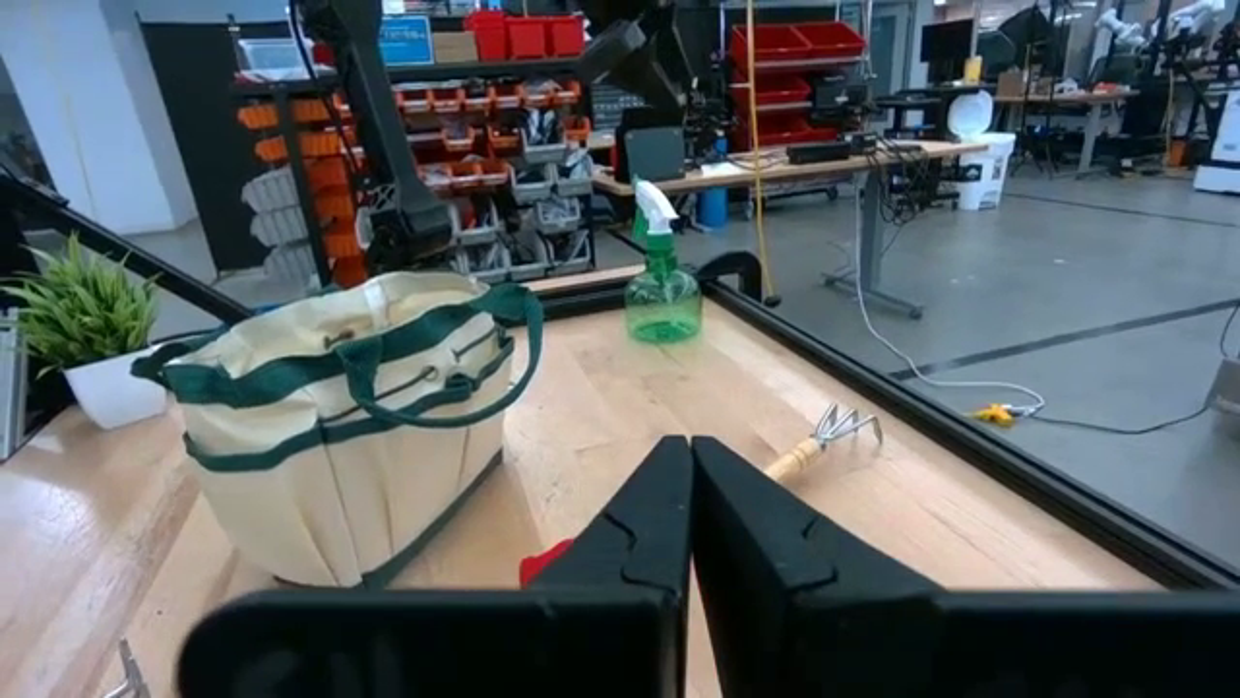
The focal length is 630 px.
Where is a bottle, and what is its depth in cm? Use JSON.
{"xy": [661, 291], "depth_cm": 68.4}
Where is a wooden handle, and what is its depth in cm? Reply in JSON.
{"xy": [795, 462], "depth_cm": 42.6}
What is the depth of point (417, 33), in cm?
204.1
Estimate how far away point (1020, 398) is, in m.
2.22
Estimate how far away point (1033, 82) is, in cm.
538.1
